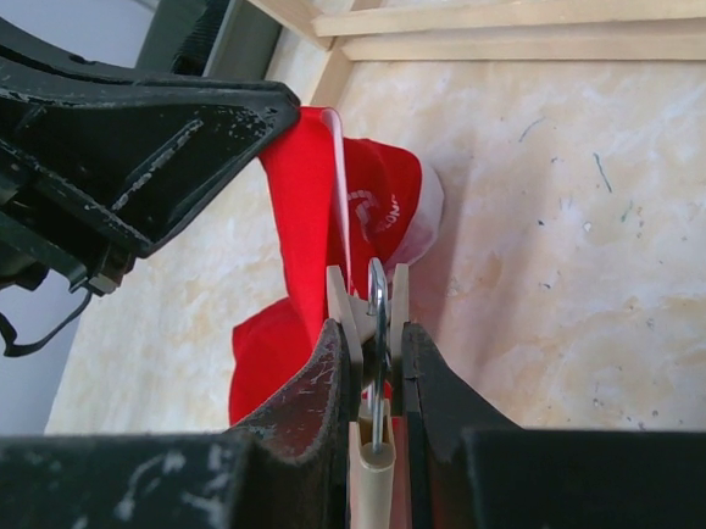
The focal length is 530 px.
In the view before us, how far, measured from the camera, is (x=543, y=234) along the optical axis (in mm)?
264

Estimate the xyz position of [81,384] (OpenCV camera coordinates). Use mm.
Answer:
(-344, 153, 704)

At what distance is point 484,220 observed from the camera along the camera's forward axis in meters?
0.29

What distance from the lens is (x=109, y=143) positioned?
0.20 metres

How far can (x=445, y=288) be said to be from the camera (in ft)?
0.99

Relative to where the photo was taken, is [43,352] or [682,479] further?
[43,352]

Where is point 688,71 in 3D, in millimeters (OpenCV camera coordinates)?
(156, -90, 228)

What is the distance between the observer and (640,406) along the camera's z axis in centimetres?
20.7

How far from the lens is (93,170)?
0.21m

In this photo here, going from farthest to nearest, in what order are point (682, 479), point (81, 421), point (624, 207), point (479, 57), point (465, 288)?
point (81, 421) → point (479, 57) → point (465, 288) → point (624, 207) → point (682, 479)

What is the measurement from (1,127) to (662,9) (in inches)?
9.86

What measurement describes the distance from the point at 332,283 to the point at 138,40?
2.846 ft

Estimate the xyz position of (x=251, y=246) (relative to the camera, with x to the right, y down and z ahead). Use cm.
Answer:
(-8.9, -1.6, 48.0)

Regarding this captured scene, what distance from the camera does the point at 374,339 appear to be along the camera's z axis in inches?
5.28

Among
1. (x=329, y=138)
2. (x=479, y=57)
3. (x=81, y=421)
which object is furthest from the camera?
(x=81, y=421)

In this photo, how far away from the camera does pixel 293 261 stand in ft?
0.71

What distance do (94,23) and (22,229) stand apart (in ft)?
2.55

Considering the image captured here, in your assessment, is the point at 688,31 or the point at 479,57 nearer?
the point at 688,31

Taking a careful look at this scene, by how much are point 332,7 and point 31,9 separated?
529mm

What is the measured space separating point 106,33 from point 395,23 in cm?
67.6

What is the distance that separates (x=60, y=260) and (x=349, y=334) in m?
0.13

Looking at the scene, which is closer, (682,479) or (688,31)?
(682,479)

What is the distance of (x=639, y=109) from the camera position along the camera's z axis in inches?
9.52
